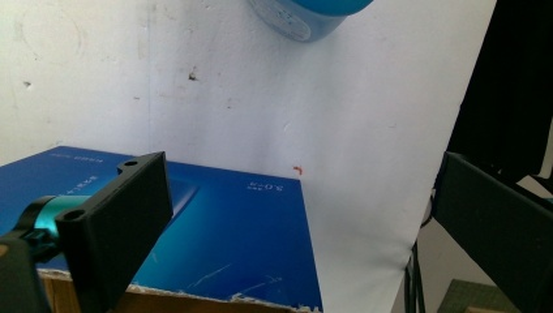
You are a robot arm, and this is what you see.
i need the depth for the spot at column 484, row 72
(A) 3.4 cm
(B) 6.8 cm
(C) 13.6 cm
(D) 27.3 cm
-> D
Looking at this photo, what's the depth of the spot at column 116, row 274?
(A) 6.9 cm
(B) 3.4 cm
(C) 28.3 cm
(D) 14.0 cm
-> A
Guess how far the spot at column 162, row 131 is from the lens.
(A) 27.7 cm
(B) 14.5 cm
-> A
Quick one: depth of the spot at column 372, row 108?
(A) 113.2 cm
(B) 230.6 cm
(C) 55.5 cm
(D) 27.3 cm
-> D
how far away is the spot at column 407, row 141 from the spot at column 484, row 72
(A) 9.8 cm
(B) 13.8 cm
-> A
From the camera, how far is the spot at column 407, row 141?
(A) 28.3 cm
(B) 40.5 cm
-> A
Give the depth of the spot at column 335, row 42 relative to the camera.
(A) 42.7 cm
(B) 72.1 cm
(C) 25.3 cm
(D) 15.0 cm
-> C
